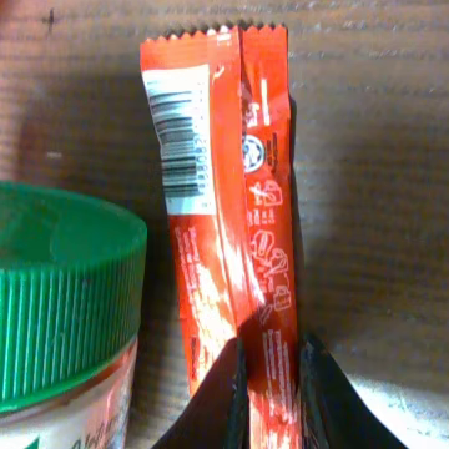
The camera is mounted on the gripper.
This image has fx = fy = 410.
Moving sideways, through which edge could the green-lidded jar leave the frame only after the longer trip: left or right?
right
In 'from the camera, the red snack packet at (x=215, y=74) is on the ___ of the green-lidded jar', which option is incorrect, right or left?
left
